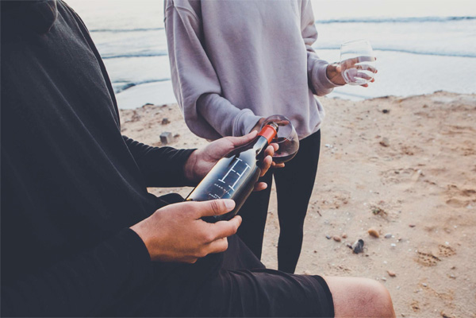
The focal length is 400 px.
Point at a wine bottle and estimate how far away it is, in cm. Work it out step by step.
Pixel: (235, 174)
Edges: (203, 219), (277, 125)
Apparent span = √((277 - 203)² + (219 - 125)²) = 120 px
True span ≈ 21.0 cm
Depth = focal length · true span / apparent span = 400 · 21.0 / 120 = 70.0 cm
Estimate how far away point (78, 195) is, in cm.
56.7
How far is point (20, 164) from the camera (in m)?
0.53
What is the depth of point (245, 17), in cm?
84.0
